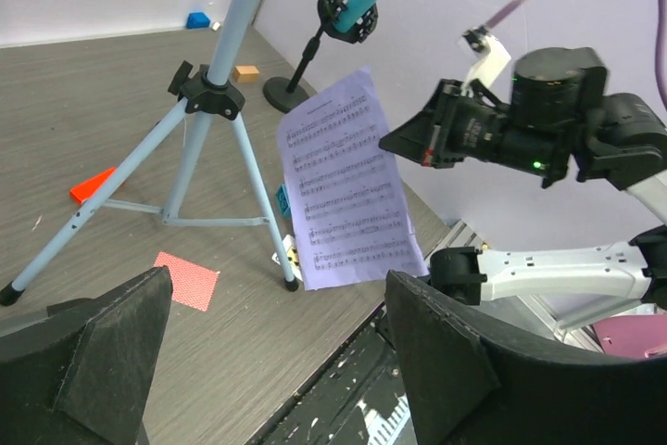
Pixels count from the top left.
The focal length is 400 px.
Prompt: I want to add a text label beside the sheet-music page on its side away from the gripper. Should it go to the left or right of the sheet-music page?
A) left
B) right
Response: B

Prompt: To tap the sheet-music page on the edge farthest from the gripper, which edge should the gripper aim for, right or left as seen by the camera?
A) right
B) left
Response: A

